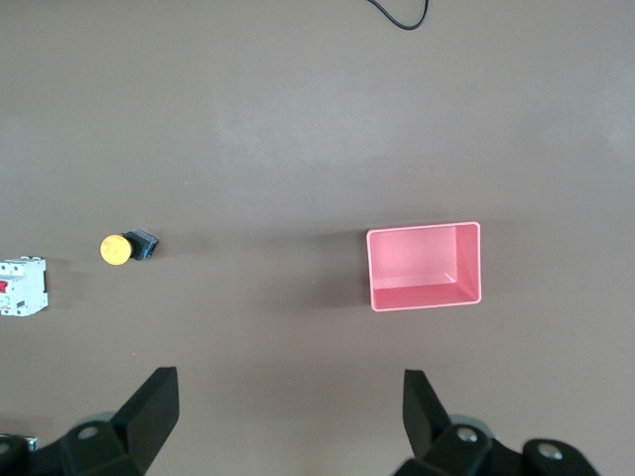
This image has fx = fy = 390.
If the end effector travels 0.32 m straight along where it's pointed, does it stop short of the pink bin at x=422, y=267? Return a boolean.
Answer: true
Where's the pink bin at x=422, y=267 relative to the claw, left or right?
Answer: right
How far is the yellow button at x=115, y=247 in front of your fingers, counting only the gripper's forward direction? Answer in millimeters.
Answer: 330 mm
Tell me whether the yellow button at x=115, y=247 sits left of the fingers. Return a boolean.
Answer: true
